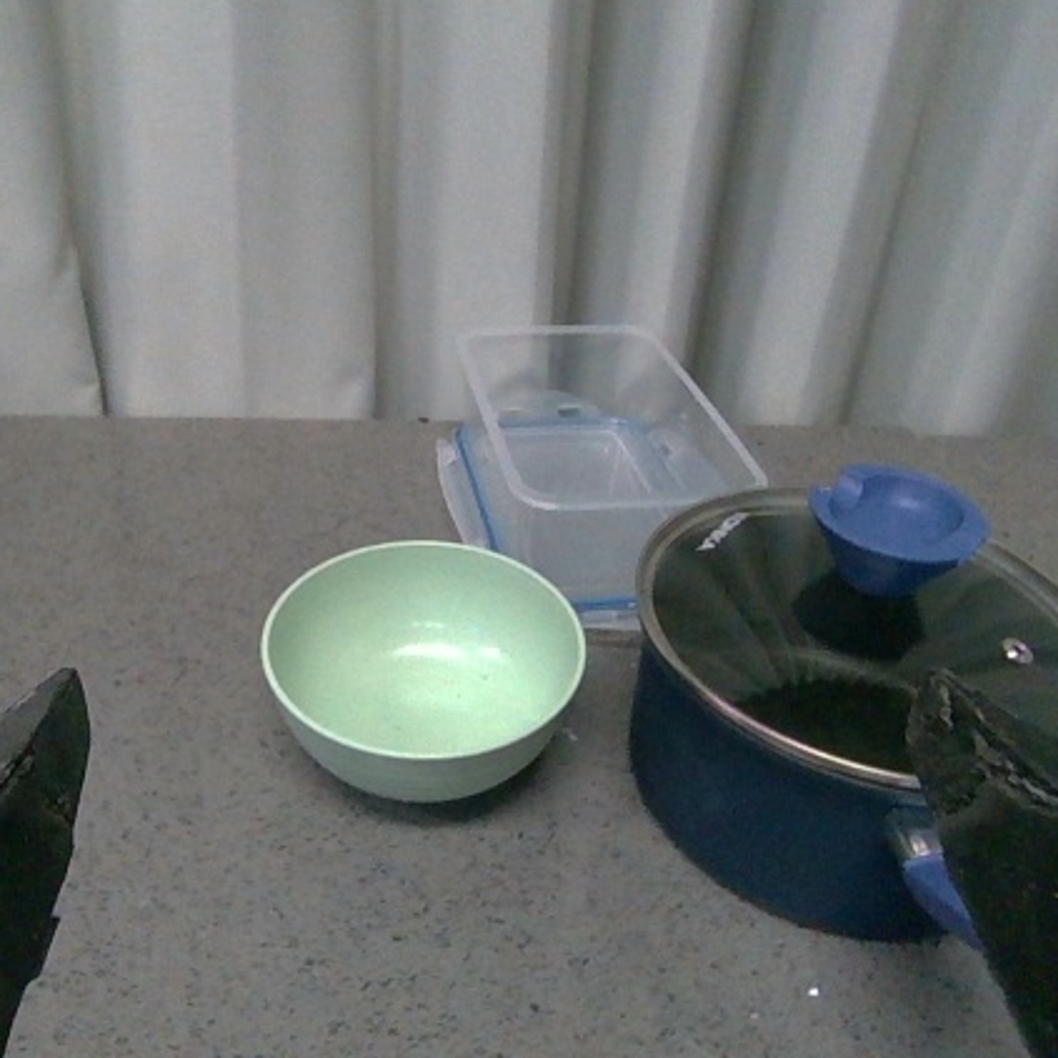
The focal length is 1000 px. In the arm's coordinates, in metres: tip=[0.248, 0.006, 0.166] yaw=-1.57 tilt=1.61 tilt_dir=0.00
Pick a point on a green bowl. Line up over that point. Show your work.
Green bowl: at (423, 659)
Spot straight below the gripper: below the picture
Error right in the picture: about -0.001 m
Error up in the picture: about 0.299 m
Picture right, in the arm's axes = (cos(yaw), sin(yaw)) = (cos(-1.57), sin(-1.57)) = (0.001, -1.000)
Picture up, in the arm's axes = (-sin(yaw), cos(yaw)) = (1.000, 0.001)
Move = error right * picture right + error up * picture up = -0.001 * (0.001, -1.000) + 0.299 * (1.000, 0.001) = (0.299, 0.001) m
Target = tip + move = (0.248, 0.006) + (0.299, 0.001) = (0.547, 0.007) m
Length of the move = sqrt(0.299^2 + 0.001^2) = 0.299 m
Lined up before moving (within 0.02 m)? 0.299 >= 0.02, so no
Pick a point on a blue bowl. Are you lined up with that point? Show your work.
Blue bowl: at (901, 526)
Spot straight below the gripper: below the picture
Error right in the picture: about 0.170 m
Error up in the picture: about 0.228 m
Picture right, in the arm's axes = (cos(yaw), sin(yaw)) = (cos(-1.57), sin(-1.57)) = (0.001, -1.000)
Picture up, in the arm's axes = (-sin(yaw), cos(yaw)) = (1.000, 0.001)
Move = error right * picture right + error up * picture up = 0.170 * (0.001, -1.000) + 0.228 * (1.000, 0.001) = (0.228, -0.170) m
Target = tip + move = (0.248, 0.006) + (0.228, -0.170) = (0.476, -0.164) m
Length of the move = sqrt(0.228^2 + (-0.170)^2) = 0.284 m
Lined up (within 0.02 m)? 0.284 >= 0.02, so no
